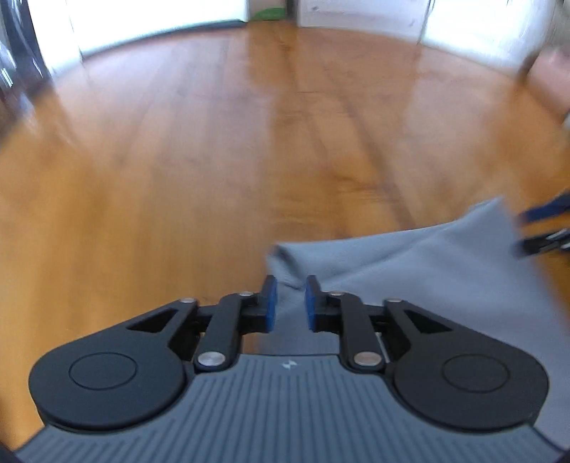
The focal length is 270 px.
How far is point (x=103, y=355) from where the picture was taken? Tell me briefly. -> Approximately 5.6 centimetres.
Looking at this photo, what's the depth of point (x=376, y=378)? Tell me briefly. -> It's 5.4 centimetres away.
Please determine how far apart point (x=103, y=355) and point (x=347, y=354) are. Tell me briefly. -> Around 6.8 centimetres.
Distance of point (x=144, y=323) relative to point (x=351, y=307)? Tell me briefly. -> About 7.7 centimetres apart.
